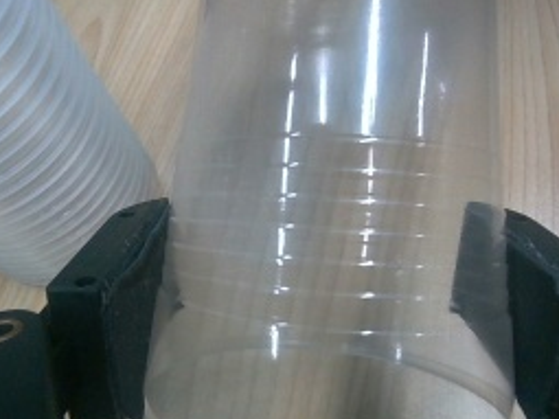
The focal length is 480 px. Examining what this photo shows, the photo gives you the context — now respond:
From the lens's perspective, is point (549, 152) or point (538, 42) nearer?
point (549, 152)

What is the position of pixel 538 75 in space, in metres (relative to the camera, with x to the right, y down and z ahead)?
(0.102, -0.053, 0.189)

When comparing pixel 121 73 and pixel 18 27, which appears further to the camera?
pixel 121 73

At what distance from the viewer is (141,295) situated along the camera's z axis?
8.4 cm

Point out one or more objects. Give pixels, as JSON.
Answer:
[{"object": "single clear plastic cup", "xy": [334, 229]}]

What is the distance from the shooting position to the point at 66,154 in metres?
0.132

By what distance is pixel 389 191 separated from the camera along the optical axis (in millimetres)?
81

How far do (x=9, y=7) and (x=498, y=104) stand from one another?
0.158 m

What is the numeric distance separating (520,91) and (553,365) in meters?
0.144

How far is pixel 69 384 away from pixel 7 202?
0.074m

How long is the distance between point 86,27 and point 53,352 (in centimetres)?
21.5

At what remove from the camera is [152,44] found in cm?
22.8

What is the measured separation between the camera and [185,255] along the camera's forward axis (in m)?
0.092

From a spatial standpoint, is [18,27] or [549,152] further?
[549,152]

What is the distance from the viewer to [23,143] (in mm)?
120

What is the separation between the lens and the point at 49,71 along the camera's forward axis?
12.0 centimetres

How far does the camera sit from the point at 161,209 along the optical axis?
0.103 meters

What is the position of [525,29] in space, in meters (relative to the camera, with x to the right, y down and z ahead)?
(0.103, -0.075, 0.201)
